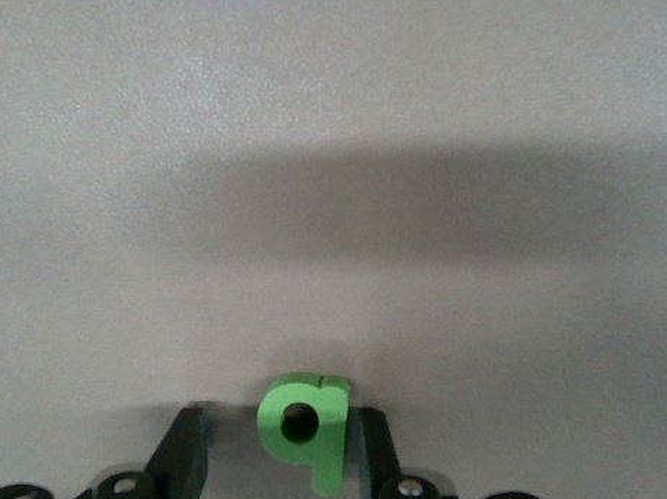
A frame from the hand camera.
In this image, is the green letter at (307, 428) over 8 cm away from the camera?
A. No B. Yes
B.
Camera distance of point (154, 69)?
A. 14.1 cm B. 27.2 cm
A.
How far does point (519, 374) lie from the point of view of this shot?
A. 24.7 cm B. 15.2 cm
B.
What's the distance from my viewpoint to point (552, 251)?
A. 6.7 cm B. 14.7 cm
B.
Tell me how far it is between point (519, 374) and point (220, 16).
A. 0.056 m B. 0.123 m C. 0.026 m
B.
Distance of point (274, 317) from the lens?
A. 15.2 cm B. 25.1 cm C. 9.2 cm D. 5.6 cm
A.
